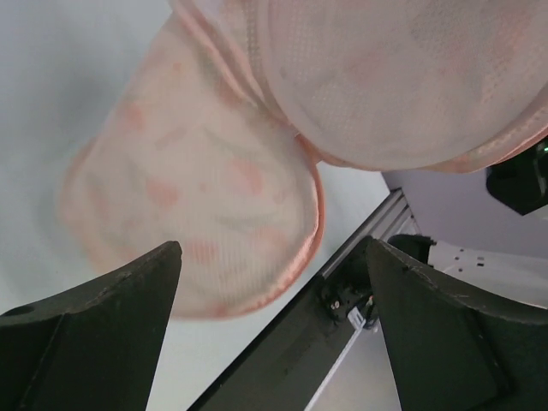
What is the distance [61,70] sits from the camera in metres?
0.353

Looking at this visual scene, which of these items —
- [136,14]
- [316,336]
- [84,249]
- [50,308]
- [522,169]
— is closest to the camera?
[50,308]

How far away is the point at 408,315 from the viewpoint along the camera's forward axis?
10.4 centimetres

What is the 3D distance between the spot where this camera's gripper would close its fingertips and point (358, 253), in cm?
49.4

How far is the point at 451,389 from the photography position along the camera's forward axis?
0.079 meters

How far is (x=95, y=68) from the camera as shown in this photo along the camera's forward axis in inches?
14.87

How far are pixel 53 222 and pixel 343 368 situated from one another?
0.452m

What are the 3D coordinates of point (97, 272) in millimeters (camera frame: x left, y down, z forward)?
(174, 67, 326)

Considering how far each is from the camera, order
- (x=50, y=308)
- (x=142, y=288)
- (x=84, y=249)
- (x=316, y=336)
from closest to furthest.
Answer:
(x=50, y=308) → (x=142, y=288) → (x=84, y=249) → (x=316, y=336)

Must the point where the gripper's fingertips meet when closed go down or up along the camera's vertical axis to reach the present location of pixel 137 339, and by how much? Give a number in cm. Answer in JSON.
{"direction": "down", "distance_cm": 2.4}

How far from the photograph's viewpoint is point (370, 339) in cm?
58.6

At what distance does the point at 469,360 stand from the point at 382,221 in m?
0.675

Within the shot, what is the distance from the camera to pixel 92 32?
0.387m

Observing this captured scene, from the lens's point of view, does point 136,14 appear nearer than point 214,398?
No

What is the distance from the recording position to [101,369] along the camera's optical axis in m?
0.083

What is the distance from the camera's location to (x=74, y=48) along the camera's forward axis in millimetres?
368

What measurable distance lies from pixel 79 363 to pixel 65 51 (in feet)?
1.296

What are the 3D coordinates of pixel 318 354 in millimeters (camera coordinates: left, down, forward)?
(-66, 224, 495)

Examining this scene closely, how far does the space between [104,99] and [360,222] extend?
1.625ft

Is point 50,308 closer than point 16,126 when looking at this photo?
Yes

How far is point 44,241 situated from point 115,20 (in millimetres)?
282

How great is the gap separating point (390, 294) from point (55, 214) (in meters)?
0.320

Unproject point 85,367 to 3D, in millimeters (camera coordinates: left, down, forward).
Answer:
(44, 38, 76)

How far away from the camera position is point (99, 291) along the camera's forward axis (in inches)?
3.52

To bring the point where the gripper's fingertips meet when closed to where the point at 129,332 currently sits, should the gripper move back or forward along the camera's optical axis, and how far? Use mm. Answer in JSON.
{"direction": "back", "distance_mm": 51}

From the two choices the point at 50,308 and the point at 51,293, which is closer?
the point at 50,308

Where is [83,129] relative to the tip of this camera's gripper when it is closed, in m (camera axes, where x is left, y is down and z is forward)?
(0.201, -0.097, 0.203)
